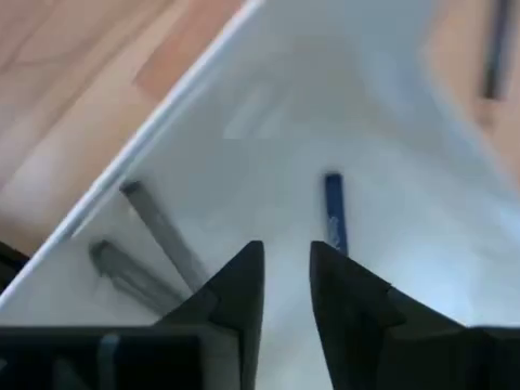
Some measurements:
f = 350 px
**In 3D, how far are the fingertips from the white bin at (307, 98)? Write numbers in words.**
eight centimetres

